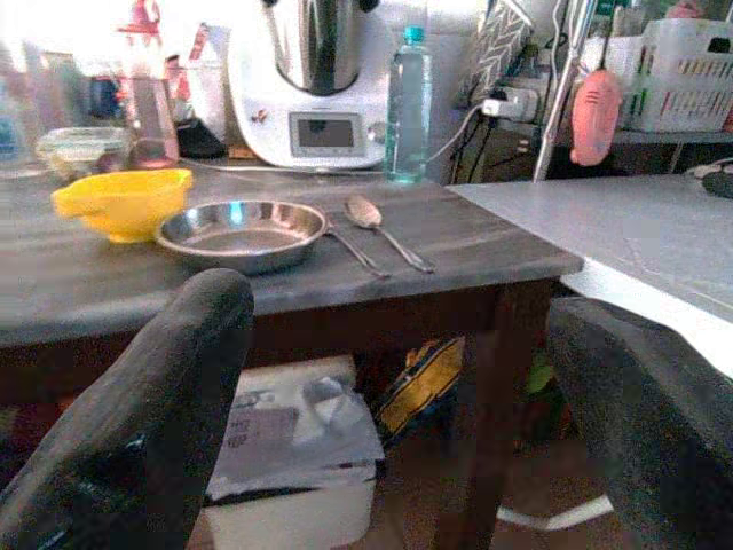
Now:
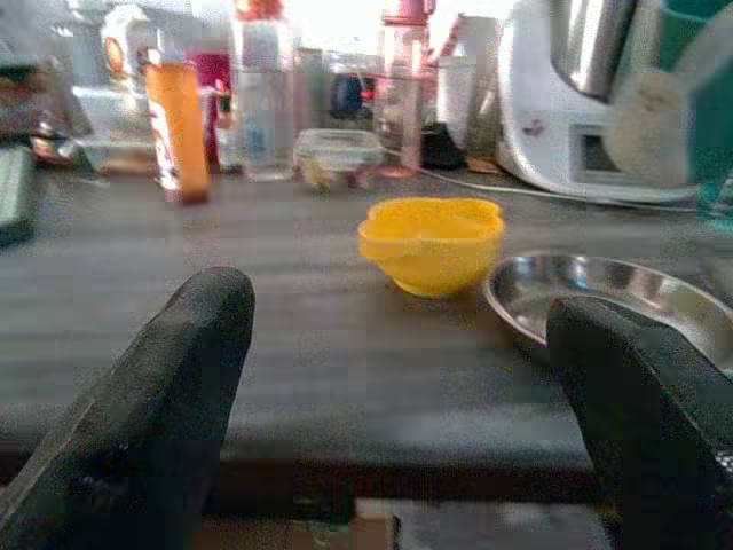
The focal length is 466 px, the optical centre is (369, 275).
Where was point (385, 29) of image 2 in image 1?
[118, 35]
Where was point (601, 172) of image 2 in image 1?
[315, 148]
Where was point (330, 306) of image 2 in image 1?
[42, 257]
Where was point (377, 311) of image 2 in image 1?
[83, 256]
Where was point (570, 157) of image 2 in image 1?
[290, 138]
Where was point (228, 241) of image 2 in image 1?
out of view
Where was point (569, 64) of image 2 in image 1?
[286, 67]
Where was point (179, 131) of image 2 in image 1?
out of view
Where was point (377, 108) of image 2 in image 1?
[127, 106]
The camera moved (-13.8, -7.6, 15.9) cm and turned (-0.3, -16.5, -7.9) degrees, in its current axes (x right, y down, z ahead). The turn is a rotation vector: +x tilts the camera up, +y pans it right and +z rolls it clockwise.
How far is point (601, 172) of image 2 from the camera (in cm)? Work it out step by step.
Match in image 1: (315, 148)
Lens distortion: small
Without the rotation = (315, 148) rotated by (0.3, 16.5, 7.9) degrees = (468, 147)
Shift in x = 468 − 601 = -133 px
Pixels from centre = 468 − 369 = 99 px
Depth = (focal length × move right − pixels from centre × move ahead) / shift = (466 × (-13.8) − 99 × 15.9) / (-133) = (-6430.8 − 1574.1) / (-133) = -8004.9 / (-133) = 60.2 cm
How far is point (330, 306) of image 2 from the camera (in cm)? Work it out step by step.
Match in image 1: (42, 257)
Lens distortion: small
Without the rotation = (42, 257) rotated by (0.3, 16.5, 7.9) degrees = (217, 227)
Shift in x = 217 − 330 = -113 px
Pixels from centre = 217 − 369 = -152 px
Depth = (focal length × move right − pixels from centre × move ahead) / shift = (466 × (-13.8) − (-152) × 15.9) / (-113) = (-6430.8 − (-2416.8)) / (-113) = -4014 / (-113) = 35.5 cm
